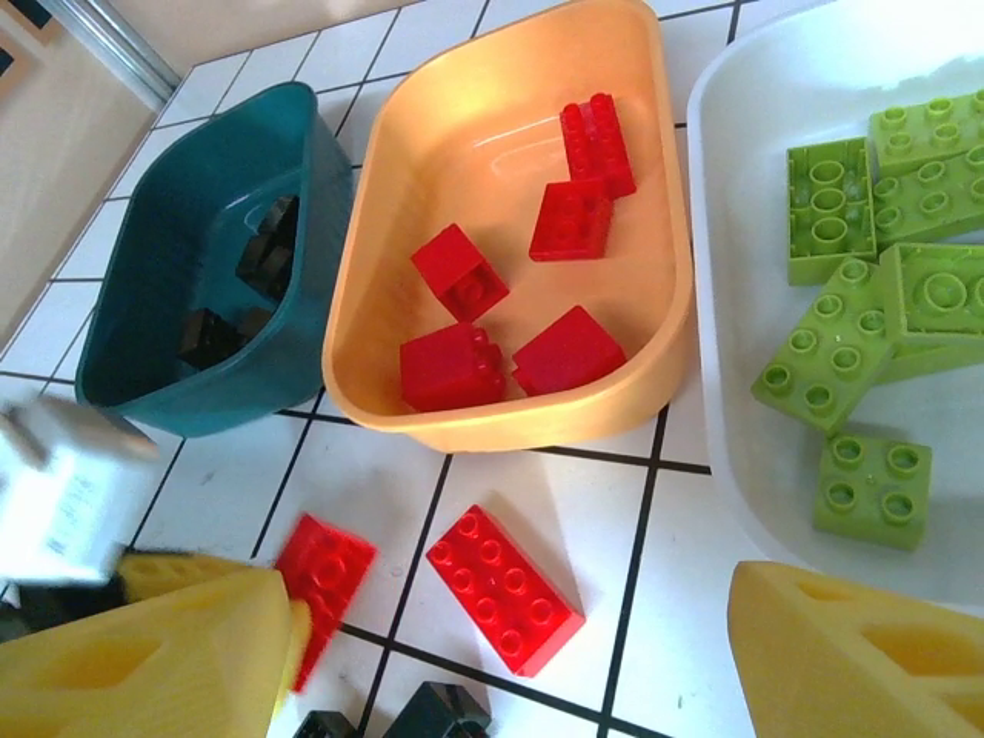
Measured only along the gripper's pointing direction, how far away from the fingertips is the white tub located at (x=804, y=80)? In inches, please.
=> 9.3in
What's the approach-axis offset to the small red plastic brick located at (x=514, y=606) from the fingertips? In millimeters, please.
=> 100mm
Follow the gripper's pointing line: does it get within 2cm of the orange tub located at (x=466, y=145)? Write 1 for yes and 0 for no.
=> 0
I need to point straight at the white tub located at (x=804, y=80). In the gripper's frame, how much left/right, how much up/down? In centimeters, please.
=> right: 14.0cm and up: 7.0cm
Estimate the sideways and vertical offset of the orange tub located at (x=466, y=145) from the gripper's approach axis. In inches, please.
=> left: 0.8in and up: 1.2in
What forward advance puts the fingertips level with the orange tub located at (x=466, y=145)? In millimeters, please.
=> 348mm
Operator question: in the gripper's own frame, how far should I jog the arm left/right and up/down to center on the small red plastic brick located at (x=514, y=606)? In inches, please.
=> right: 0.2in and down: 4.3in
